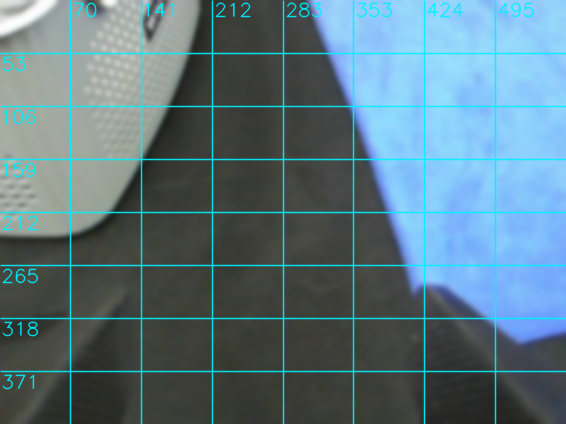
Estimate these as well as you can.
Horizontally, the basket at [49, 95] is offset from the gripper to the left.
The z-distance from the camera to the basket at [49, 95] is 342 mm.
